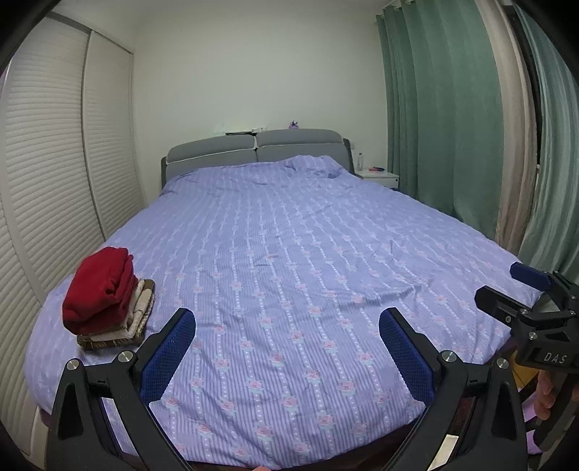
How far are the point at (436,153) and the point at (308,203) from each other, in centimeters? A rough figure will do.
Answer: ~143 centimeters
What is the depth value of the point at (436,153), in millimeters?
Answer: That's 1461 millimeters.
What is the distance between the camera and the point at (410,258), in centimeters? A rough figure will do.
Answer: About 55 centimeters from the camera.
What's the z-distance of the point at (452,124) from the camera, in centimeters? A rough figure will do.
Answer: Close to 118 centimeters.
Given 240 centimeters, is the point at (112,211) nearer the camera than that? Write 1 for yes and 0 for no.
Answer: 1
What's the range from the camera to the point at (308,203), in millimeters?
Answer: It's about 951 millimeters away.
